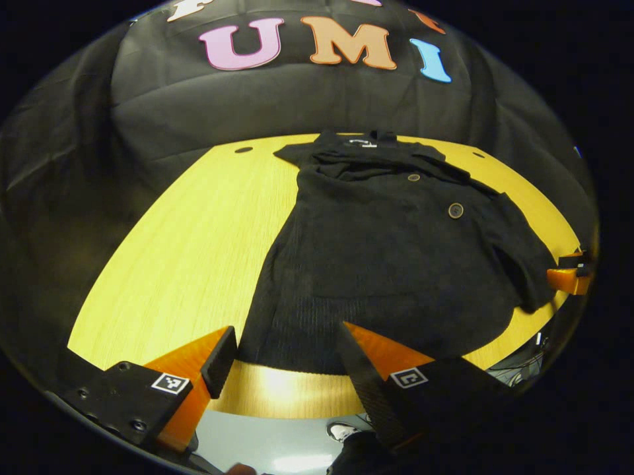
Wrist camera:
> I'd like to know the distance between pixel [240, 364] and pixel [188, 132]. In cm, please. Round it.
The segment joining pixel [240, 364] and pixel [188, 132] has a length of 78 centimetres.
> closest to cam between pixel [439, 332] and pixel [288, 121]?
Of pixel [439, 332] and pixel [288, 121], the one in front from the camera's view is pixel [439, 332].
> ok so pixel [240, 364] and pixel [399, 230], which one is further away from the camera in this shot
Comparing pixel [240, 364] with pixel [399, 230], the object at greater depth is pixel [399, 230].
> If you stretched a string from pixel [439, 332] straight to pixel [239, 192], how long would it be (cm)? Round it.
The actual distance between pixel [439, 332] and pixel [239, 192] is close to 33 centimetres.
